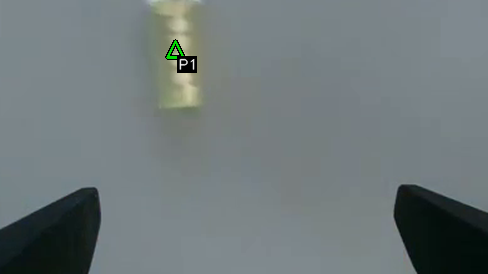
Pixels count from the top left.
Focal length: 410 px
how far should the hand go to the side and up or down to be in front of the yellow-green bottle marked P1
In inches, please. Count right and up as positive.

(-1.4, 1.0)

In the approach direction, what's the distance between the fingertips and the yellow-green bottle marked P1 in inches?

5.2

